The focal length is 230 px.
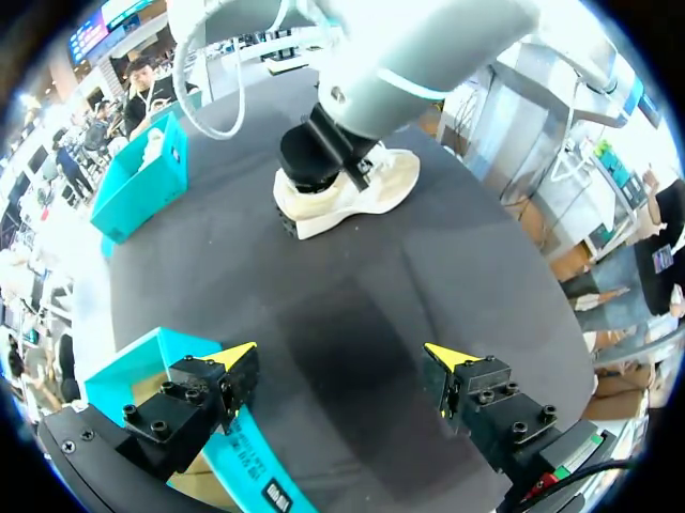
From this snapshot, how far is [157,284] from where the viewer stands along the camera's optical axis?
371mm

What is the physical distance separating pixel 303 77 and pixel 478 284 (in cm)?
104.1

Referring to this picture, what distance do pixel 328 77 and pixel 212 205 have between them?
0.42 m

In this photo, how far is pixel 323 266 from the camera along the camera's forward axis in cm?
37.2

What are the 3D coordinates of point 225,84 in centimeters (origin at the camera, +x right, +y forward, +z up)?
(-181.8, 239.7, 279.3)

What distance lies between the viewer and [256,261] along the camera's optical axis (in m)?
0.38

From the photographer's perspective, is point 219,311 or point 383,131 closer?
point 383,131

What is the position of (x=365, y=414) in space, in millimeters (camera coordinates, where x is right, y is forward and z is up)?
(36, 273, -220)

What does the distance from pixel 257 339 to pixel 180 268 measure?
235mm

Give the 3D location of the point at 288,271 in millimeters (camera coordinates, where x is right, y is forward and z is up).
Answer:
(-87, 371, -17)

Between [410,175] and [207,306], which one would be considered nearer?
[207,306]

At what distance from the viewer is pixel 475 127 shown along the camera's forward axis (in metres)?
0.65

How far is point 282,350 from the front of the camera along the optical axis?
31.7cm

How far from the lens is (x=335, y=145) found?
0.22 m

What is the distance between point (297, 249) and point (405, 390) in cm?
28.9

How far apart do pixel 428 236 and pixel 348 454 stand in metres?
0.39

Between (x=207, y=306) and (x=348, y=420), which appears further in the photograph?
(x=207, y=306)

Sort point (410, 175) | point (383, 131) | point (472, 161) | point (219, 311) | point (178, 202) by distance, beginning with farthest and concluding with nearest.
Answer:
point (472, 161) > point (178, 202) > point (410, 175) > point (219, 311) > point (383, 131)

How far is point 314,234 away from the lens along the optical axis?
1.272ft

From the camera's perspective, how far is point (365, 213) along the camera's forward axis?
16.23 inches

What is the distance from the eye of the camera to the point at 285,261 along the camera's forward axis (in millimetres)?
379

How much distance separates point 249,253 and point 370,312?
0.772ft

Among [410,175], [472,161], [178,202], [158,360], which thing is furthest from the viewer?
[472,161]
